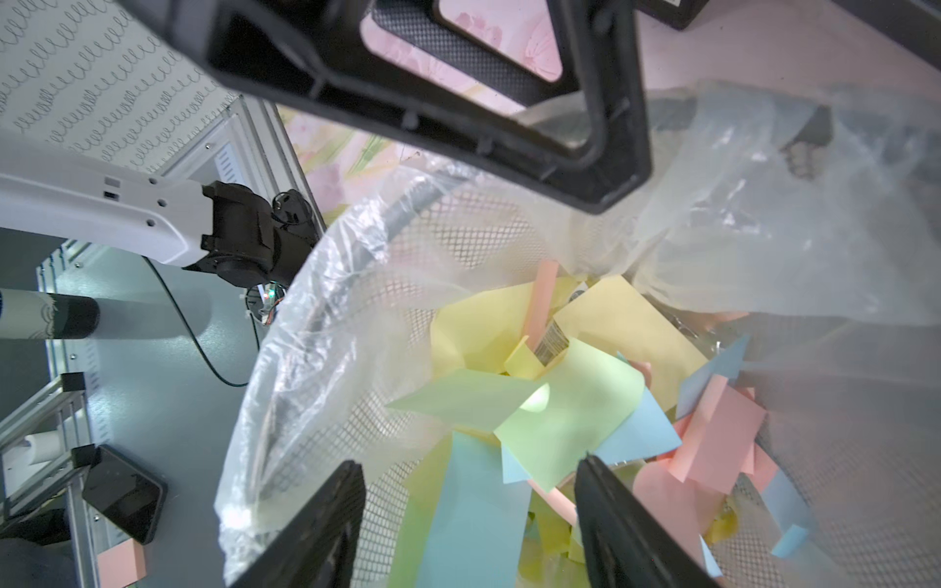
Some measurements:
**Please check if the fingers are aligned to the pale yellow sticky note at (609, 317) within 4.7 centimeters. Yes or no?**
No

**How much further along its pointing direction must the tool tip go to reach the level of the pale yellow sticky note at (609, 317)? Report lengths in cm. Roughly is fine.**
11 centimeters

